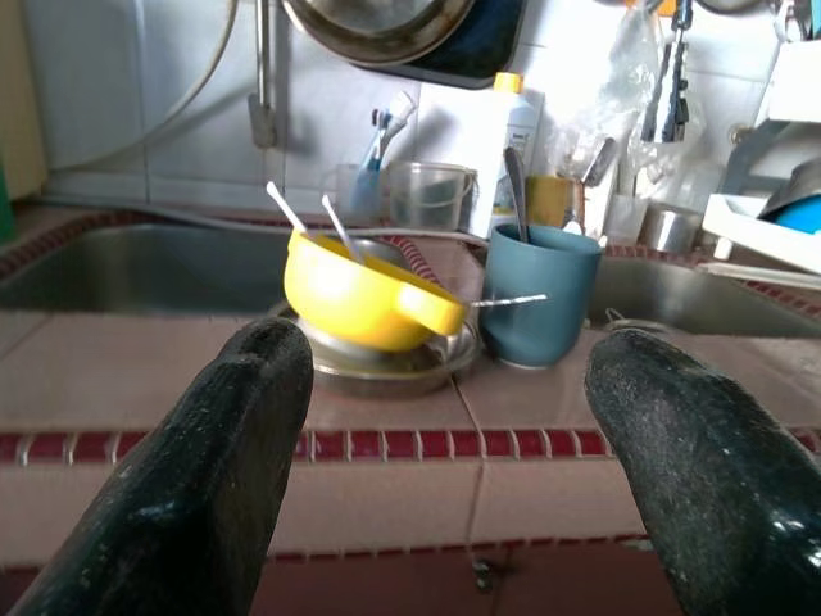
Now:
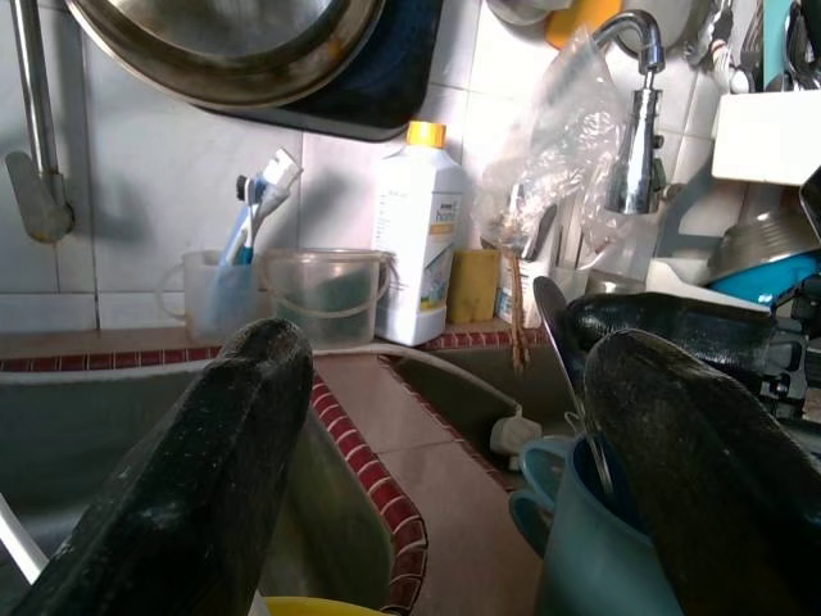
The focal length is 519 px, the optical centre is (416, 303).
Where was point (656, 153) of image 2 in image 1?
[683, 95]
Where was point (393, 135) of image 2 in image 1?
[485, 84]
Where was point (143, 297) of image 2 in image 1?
[311, 192]
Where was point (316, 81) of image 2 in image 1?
[429, 45]
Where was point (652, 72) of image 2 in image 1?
[681, 29]
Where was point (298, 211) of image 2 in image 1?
[414, 137]
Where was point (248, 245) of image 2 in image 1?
[377, 157]
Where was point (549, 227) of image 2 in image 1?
[611, 161]
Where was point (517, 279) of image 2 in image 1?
[581, 201]
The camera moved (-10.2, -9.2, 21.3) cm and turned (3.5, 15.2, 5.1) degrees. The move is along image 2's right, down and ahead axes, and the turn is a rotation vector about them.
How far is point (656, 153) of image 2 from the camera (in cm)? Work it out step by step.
Match in image 1: (683, 95)
Lens distortion: small
Corrected for the turn = (683, 95) rotated by (-3.5, -15.2, -5.1) degrees = (507, 132)
Parallax in x = 507 − 656 = -149 px
Pixels from centre = 507 − 416 = 91 px
Depth = (focal length × move right − pixels from centre × move ahead) ÷ parallax = (519 × (-10.2) − 91 × 21.3) ÷ (-149) = (-5293.8 − 1938.3) ÷ (-149) = -7232.1 ÷ (-149) = 48.5 cm
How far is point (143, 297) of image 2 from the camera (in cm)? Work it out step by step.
Match in image 1: (311, 192)
Lens distortion: small
Corrected for the turn = (311, 192) rotated by (-3.5, -15.2, -5.1) degrees = (149, 233)
Parallax in y = 233 − 297 = -64 px
Pixels from centre = 233 − 303 = -70 px
Depth = (focal length × move down − pixels from centre × move ahead) ÷ parallax = (519 × (-9.2) − (-70) × 21.3) ÷ (-64) = (-4774.8 − (-1491)) ÷ (-64) = -3283.8 ÷ (-64) = 51.3 cm
